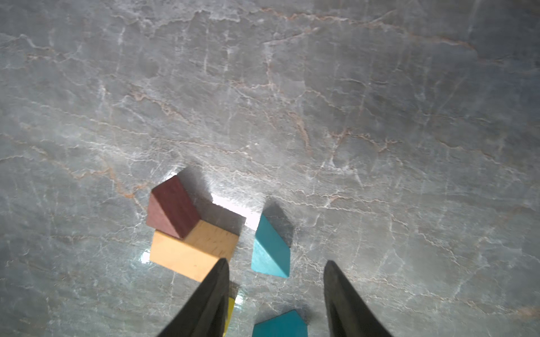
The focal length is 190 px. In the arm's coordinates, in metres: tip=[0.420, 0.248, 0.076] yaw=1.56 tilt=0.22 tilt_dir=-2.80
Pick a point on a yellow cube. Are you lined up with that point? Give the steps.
Yellow cube: at (190, 256)
Spot straight below the gripper: (280, 207)
Gap right in the image ≈ -0.069 m
Gap up in the image ≈ -0.030 m
Image right, in the arm's axes = (cos(yaw), sin(yaw)) = (cos(1.56), sin(1.56)) = (0.011, 1.000)
Image up, in the arm's axes = (-sin(yaw), cos(yaw)) = (-1.000, 0.011)
Move = gap right * image right + gap up * image up = -0.069 * (0.011, 1.000) + (-0.030) * (-1.000, 0.011) = (0.029, -0.069) m
Goal = tip + move = (0.420, 0.248) + (0.029, -0.069) = (0.449, 0.179) m
Length of the move = sqrt(0.029^2 + (-0.069)^2) = 0.075 m
Lined up (within 0.02 m)? 0.075 >= 0.02, so no
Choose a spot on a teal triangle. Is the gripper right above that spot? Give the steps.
Teal triangle: at (270, 257)
Spot straight below the gripper: (280, 207)
Gap right in the image ≈ -0.006 m
Gap up in the image ≈ -0.023 m
Image right, in the arm's axes = (cos(yaw), sin(yaw)) = (cos(1.56), sin(1.56)) = (0.011, 1.000)
Image up, in the arm's axes = (-sin(yaw), cos(yaw)) = (-1.000, 0.011)
Move = gap right * image right + gap up * image up = -0.006 * (0.011, 1.000) + (-0.023) * (-1.000, 0.011) = (0.023, -0.006) m
Goal = tip + move = (0.420, 0.248) + (0.023, -0.006) = (0.443, 0.242) m
Length of the move = sqrt(0.023^2 + (-0.006)^2) = 0.024 m
Lined up (within 0.02 m)? 0.024 >= 0.02, so no
